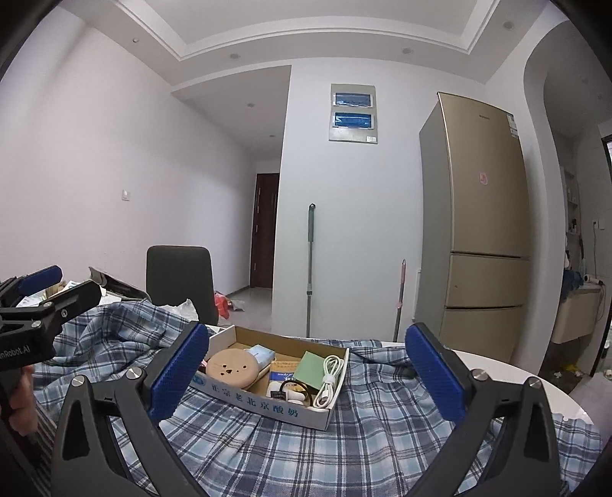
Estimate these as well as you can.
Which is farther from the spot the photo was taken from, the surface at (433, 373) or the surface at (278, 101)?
surface at (278, 101)
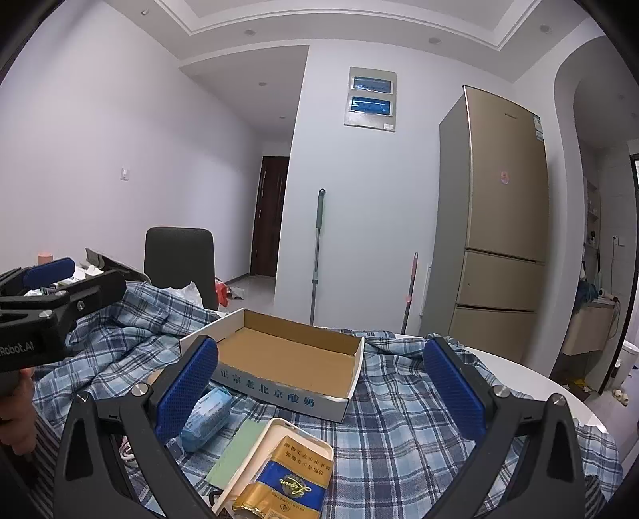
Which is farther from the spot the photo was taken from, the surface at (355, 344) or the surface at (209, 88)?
surface at (209, 88)
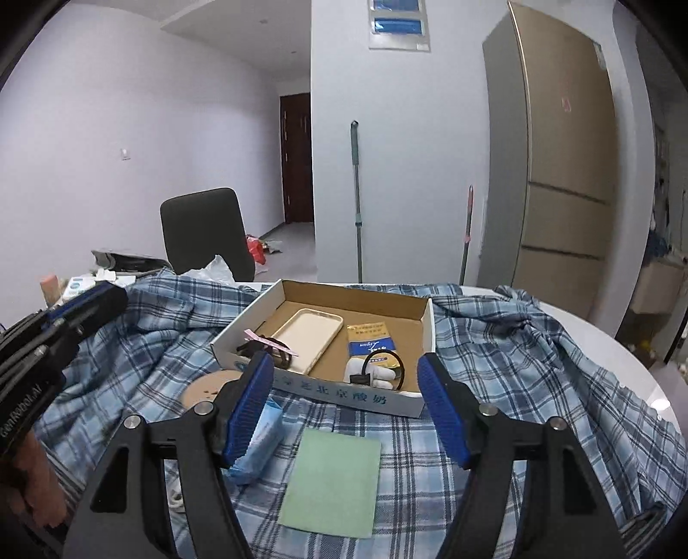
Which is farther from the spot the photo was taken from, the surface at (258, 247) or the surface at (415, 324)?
surface at (258, 247)
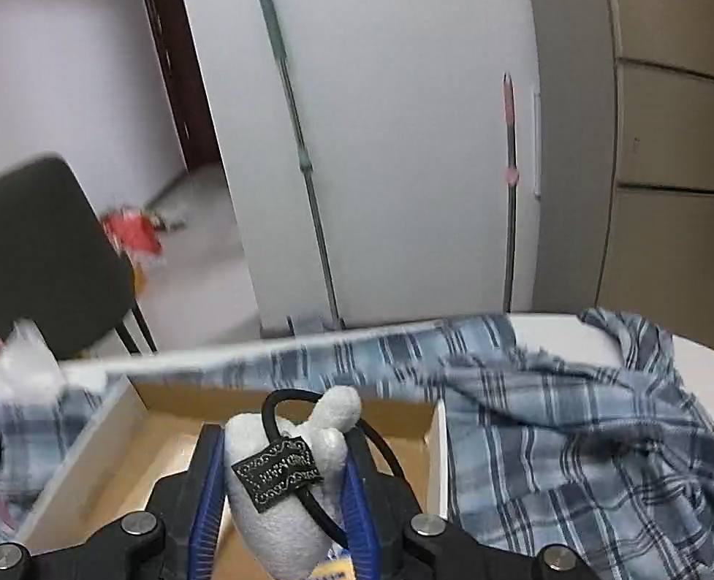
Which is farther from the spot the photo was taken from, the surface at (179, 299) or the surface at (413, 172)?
surface at (179, 299)
